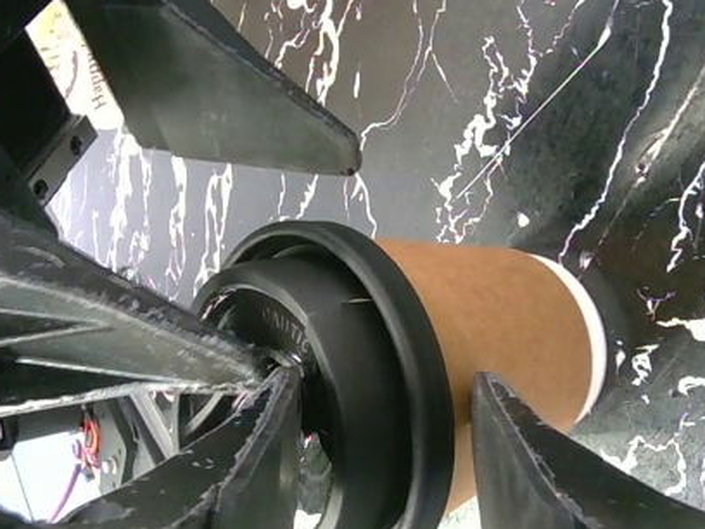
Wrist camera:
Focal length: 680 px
nearer the camera? pixel 685,429 or pixel 82,175

pixel 685,429

I want to know how far pixel 139,76 is from the camera. (Unit: cm)

approximately 19.6 cm

Distance of pixel 583,275 from camera < 50 cm?

yes

How far is pixel 106,308 from me, looking through this camera? (Unit: cm)

approximately 13.8 cm

Checking: how far is pixel 583,275 from pixel 2,156? (Unit: cm)

approximately 16.5 cm

I'd like the distance from the camera to pixel 515,346. (Unit: cm)

approximately 16.1 cm

Compute the depth of pixel 2,156 in camera coordinates. (Unit: cm)

approximately 17.9 cm

